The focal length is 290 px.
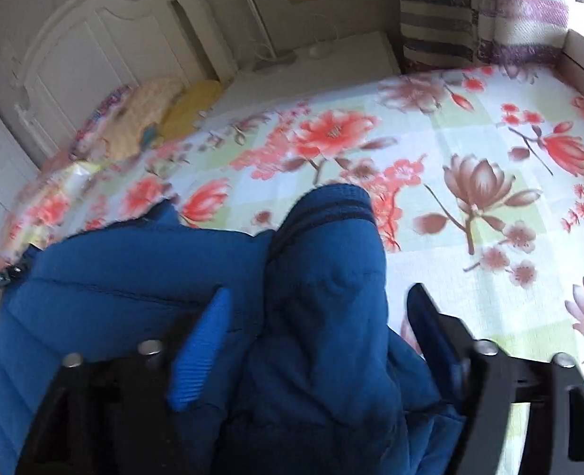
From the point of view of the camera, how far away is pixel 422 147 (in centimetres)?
19.7

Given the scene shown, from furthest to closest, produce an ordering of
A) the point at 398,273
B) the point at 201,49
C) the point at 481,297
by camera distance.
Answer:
the point at 201,49 > the point at 398,273 > the point at 481,297

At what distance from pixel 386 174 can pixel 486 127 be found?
0.328 ft

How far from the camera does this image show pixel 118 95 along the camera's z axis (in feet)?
2.73

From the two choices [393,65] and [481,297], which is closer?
[481,297]

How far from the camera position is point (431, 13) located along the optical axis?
42.1 centimetres

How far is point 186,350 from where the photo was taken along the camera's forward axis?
77 mm

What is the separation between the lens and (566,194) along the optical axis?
12.7cm

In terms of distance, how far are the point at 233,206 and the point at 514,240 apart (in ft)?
0.68

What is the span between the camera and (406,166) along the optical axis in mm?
193

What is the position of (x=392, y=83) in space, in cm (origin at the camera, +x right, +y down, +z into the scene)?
(10.3, -16.0, 25.9)

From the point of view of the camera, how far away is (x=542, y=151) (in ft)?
0.49

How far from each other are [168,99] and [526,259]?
42.14 inches

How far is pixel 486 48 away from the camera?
0.694 ft

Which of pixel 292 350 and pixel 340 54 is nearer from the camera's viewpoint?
pixel 292 350

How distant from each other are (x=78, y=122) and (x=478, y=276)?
171.9 centimetres

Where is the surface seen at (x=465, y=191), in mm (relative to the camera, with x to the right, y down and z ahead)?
(113, -29, 164)

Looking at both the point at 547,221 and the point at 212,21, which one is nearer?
the point at 547,221

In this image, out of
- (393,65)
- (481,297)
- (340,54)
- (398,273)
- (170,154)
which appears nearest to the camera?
(481,297)

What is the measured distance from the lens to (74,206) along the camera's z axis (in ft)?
1.32

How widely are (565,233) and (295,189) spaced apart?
0.639ft

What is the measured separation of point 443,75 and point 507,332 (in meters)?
0.26

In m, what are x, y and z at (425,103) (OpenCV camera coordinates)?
(0.121, -0.122, 0.225)
